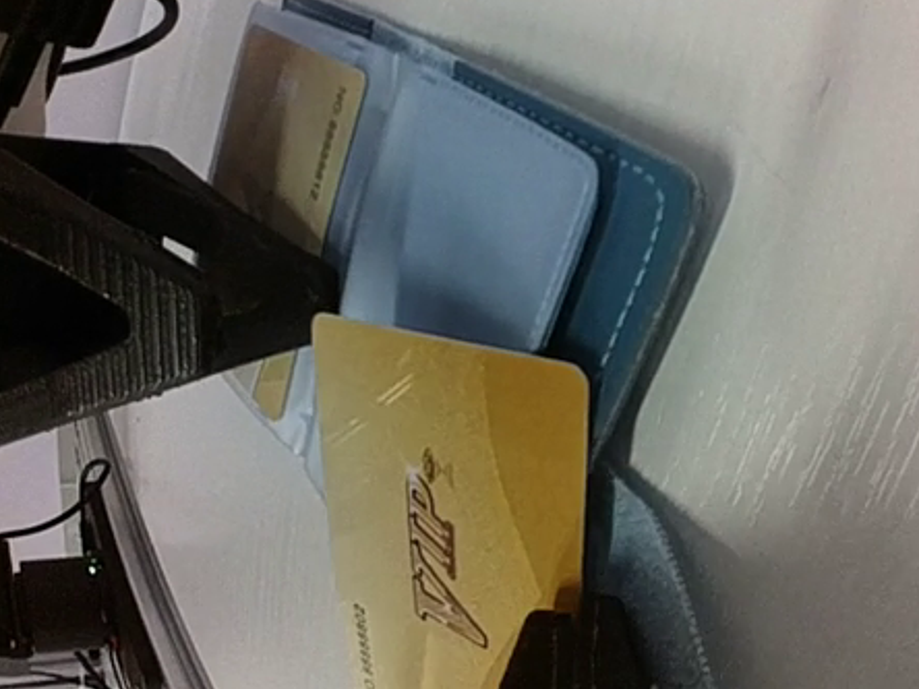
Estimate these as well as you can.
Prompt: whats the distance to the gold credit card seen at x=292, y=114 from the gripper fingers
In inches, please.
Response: roughly 4.9 inches

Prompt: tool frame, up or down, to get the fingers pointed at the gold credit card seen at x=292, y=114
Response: up

